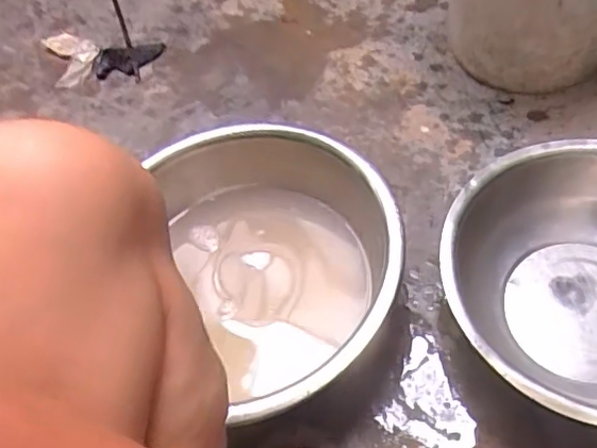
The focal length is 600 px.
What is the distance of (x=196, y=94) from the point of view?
102.7 cm

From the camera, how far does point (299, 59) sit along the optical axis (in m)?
1.036

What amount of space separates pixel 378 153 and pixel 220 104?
0.280 m

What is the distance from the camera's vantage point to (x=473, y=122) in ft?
2.925

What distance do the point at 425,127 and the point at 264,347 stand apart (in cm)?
40.1

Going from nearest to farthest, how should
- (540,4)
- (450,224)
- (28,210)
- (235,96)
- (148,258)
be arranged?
(28,210)
(148,258)
(450,224)
(540,4)
(235,96)

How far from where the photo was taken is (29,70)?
1.140 metres

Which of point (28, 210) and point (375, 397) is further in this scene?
point (375, 397)

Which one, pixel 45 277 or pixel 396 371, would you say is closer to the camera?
pixel 45 277

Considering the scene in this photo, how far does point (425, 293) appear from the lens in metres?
0.743

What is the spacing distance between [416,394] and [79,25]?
0.949 meters

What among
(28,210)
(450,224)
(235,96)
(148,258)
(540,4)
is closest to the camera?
(28,210)

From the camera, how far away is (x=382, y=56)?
39.68 inches

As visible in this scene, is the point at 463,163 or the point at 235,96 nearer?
the point at 463,163

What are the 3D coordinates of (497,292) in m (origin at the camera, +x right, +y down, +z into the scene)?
(0.244, 0.084, 0.706)

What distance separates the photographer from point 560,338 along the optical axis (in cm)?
67.2

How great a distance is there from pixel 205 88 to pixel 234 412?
0.604 metres

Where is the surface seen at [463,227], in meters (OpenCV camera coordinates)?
(0.192, 0.004, 0.676)

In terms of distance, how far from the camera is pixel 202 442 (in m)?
0.382

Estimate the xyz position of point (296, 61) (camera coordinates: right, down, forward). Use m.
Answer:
(0.000, -0.280, 1.039)

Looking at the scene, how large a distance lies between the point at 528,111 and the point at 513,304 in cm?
34.7

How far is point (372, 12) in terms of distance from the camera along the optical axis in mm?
1097

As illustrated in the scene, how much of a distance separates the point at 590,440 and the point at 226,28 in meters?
0.902
